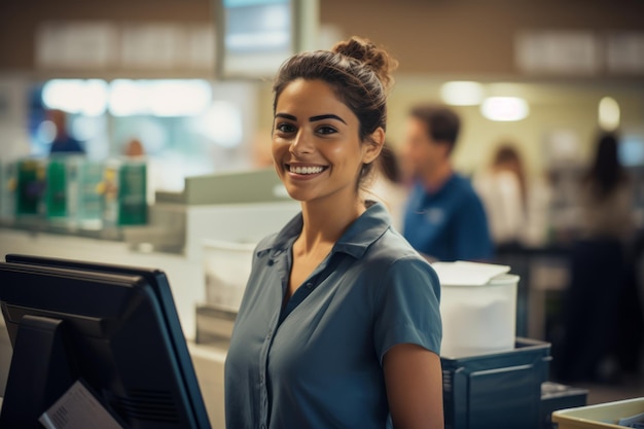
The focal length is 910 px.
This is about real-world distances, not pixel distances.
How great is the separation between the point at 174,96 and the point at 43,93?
121 centimetres

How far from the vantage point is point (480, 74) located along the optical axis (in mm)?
7293

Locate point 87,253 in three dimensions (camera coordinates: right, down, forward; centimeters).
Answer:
(-82, 14, 318)

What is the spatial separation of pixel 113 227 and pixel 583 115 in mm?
6310

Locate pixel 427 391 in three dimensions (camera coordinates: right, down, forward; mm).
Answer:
(183, 307, 1569)

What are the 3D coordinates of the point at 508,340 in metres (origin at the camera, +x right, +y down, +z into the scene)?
(0.42, 0.28, 2.02)

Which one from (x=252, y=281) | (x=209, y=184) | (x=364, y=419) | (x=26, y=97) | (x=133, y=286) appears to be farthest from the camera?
(x=26, y=97)

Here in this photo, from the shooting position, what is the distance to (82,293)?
1442 mm

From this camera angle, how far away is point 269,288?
6.04ft

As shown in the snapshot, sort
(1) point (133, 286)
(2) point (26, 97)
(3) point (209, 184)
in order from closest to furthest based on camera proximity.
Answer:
1. (1) point (133, 286)
2. (3) point (209, 184)
3. (2) point (26, 97)

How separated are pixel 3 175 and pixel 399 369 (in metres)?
2.75

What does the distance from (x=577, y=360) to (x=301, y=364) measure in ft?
16.2

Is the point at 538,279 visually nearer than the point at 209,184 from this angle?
No

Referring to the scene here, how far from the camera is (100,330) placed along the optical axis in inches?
56.1

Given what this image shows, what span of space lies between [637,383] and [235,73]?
397cm

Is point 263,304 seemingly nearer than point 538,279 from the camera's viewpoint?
Yes

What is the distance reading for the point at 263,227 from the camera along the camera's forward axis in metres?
3.04

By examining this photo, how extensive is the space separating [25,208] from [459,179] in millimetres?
1817

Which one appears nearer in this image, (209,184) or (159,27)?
(209,184)

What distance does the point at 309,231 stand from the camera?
186 cm

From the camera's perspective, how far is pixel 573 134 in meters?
8.39

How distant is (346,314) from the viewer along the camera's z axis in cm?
162

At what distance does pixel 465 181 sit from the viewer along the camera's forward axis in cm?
396
